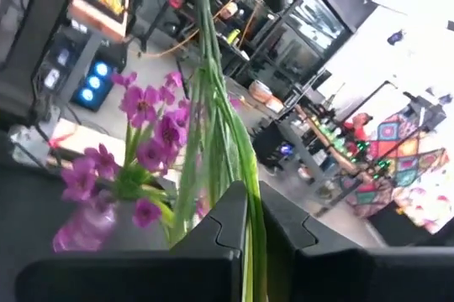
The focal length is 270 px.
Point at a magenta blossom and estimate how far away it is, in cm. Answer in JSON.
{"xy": [148, 213], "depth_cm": 22.5}
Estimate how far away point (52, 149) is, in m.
0.524
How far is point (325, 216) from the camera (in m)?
3.648
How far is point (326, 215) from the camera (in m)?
3.697
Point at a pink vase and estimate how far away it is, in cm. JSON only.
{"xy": [84, 231], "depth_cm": 39.4}
